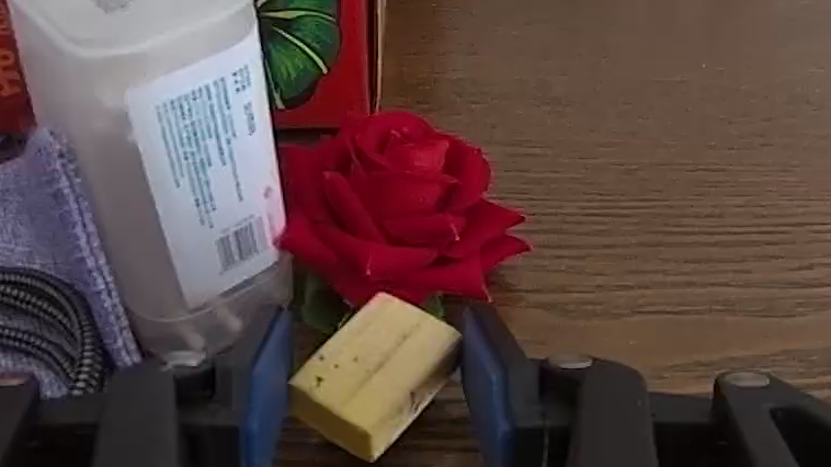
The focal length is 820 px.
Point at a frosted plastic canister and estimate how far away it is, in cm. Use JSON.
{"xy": [134, 35], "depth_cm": 15.0}
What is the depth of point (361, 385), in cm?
14.7
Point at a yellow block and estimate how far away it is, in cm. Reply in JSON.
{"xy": [389, 356], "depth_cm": 14.8}
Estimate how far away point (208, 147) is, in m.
0.161
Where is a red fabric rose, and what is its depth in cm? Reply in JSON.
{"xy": [384, 203], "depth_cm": 18.7}
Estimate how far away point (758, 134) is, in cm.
25.7
